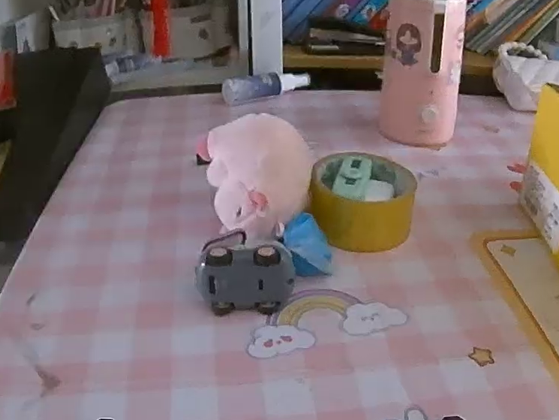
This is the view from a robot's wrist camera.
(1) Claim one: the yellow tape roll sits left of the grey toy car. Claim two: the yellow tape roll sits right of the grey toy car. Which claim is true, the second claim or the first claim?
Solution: the second claim
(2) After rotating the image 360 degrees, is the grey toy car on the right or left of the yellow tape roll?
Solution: left
